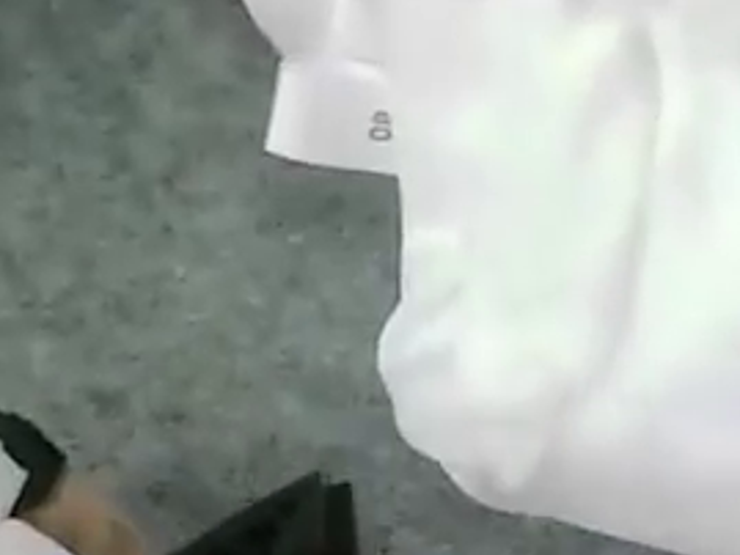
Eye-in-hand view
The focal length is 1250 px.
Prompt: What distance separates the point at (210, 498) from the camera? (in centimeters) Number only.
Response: 22.5

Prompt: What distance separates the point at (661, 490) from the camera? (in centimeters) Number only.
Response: 14.2

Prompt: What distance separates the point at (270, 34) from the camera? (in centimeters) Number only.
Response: 15.8

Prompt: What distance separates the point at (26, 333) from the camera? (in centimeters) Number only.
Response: 21.4

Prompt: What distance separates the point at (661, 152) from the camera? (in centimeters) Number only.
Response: 14.0

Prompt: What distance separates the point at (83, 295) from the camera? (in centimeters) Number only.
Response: 20.9

